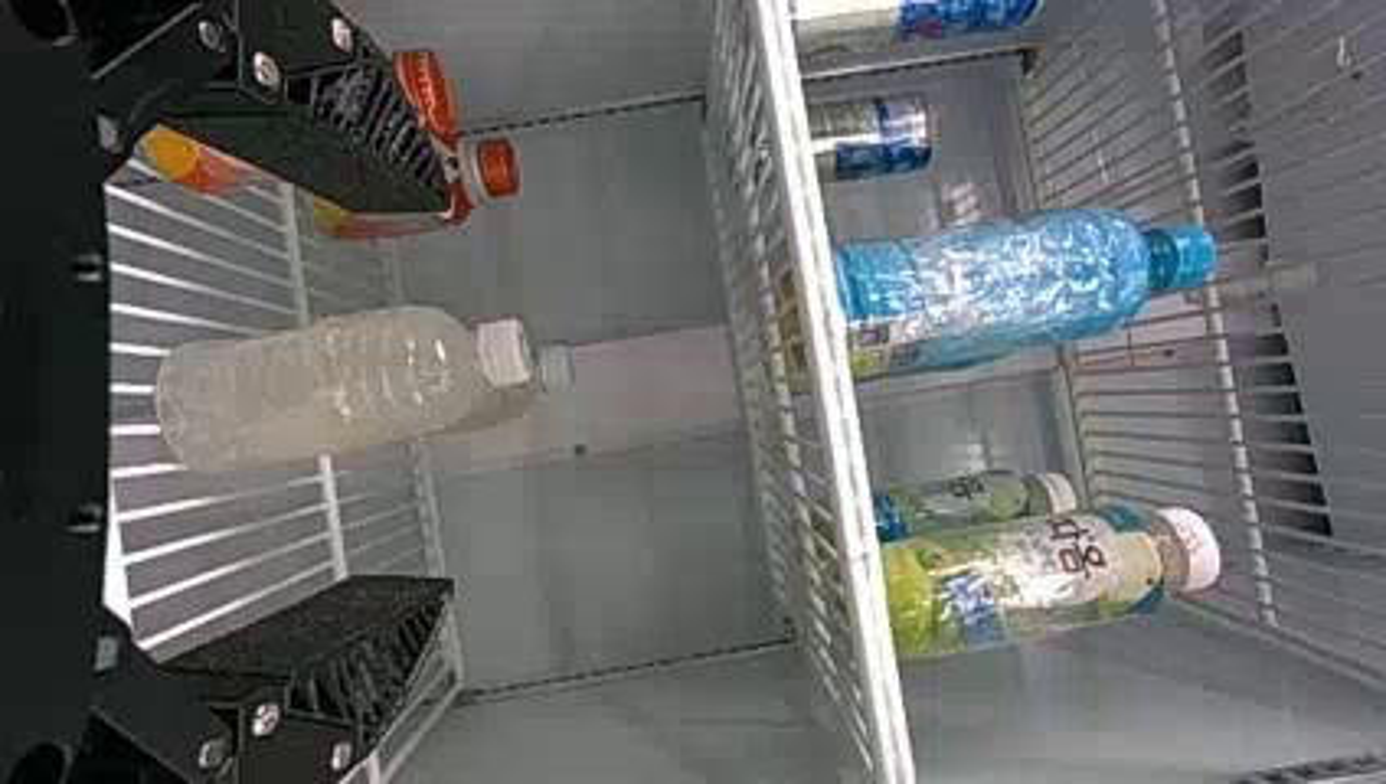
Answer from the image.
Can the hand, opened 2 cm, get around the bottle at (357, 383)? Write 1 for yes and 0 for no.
0

